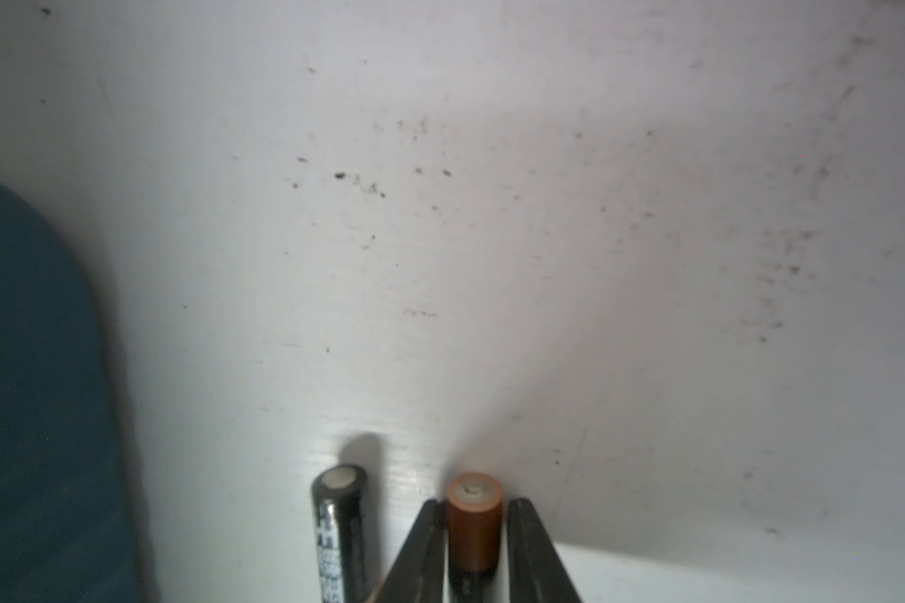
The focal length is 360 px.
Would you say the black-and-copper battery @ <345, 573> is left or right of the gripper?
left
